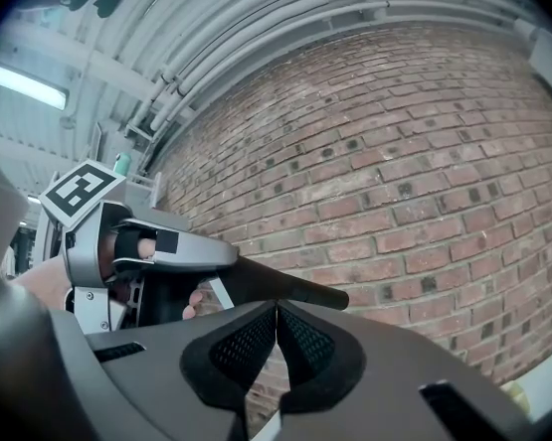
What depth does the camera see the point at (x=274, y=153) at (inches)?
20.8 in from the camera.

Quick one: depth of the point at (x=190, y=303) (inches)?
Maybe 5.1 in.

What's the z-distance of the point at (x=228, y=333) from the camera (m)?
It's 0.061 m away.

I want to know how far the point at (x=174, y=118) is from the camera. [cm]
Its depth is about 102.7 cm.

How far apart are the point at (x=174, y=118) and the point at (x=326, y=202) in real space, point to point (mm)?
About 1459 mm apart.

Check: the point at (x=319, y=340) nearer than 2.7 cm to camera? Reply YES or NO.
NO

